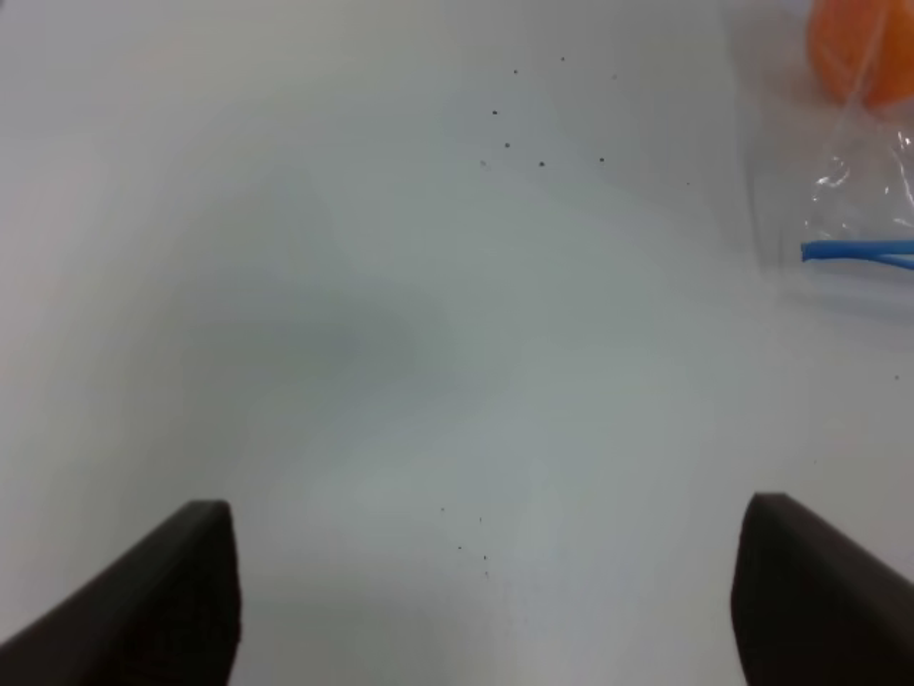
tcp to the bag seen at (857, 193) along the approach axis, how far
0.370 meters

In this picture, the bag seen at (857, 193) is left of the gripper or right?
right

